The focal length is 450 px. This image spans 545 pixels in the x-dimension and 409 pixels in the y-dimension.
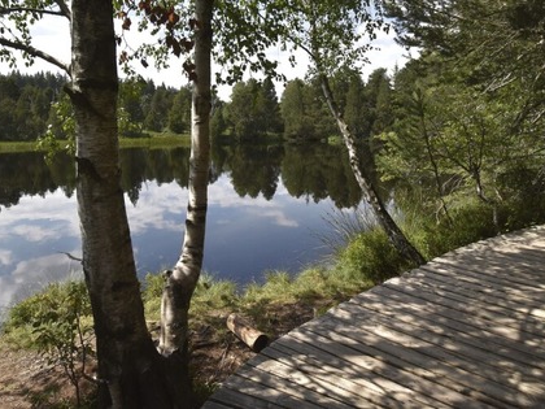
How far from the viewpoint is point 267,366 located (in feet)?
11.5

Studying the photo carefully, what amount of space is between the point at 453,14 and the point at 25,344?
7.53 m

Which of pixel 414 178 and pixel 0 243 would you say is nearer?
pixel 414 178

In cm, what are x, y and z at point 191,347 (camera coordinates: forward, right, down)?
(484, -83, 149)

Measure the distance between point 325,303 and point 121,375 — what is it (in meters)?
3.47

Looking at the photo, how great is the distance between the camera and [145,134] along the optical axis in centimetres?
7415

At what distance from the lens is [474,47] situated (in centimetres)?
639

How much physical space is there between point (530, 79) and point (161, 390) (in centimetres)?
828

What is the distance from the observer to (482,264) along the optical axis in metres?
5.29

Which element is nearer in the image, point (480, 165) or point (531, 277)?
point (531, 277)

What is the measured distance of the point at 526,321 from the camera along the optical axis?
381cm

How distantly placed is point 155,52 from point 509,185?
725 cm

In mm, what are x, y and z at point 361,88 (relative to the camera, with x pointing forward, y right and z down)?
(54259, 10844, -14042)

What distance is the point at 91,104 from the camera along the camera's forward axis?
113 inches

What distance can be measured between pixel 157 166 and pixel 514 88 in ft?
116

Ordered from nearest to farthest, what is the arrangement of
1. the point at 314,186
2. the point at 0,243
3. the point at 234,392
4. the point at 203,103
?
the point at 234,392 < the point at 203,103 < the point at 0,243 < the point at 314,186

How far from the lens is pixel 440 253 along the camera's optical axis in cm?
672

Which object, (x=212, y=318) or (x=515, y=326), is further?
(x=212, y=318)

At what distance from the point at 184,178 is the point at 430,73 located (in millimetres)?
25705

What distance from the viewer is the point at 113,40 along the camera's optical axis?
2.89 metres

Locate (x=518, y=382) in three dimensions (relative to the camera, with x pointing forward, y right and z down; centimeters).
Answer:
(300, 171, 124)

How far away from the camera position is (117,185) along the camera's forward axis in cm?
303

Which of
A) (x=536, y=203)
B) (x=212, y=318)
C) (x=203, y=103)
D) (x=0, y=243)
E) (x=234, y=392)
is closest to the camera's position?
(x=234, y=392)
